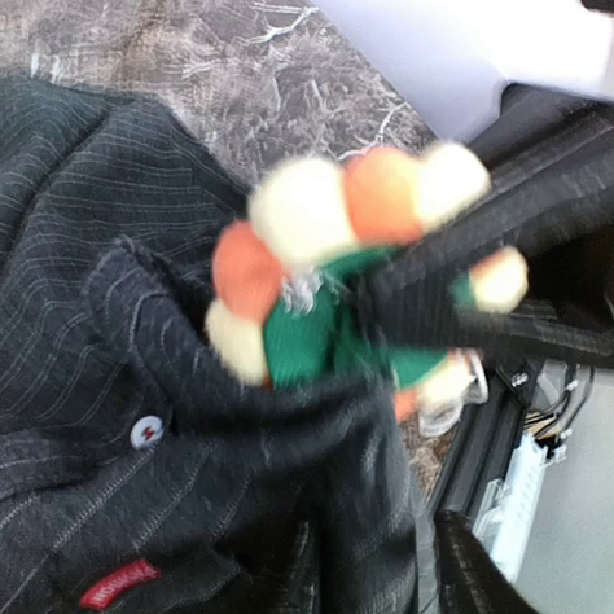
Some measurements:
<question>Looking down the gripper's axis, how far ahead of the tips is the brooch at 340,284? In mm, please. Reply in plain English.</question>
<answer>In the pointing direction, the distance still to close between the jaws and the brooch at 340,284 is 7 mm.</answer>
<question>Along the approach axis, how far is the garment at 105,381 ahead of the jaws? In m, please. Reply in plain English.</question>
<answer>The approach depth from the fingertips to the garment at 105,381 is about 0.059 m.</answer>
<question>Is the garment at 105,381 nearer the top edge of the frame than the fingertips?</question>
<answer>Yes.</answer>
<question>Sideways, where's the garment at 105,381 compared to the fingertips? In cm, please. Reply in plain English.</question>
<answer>The off-center distance of the garment at 105,381 from the gripper centerline is 9.7 cm left.</answer>
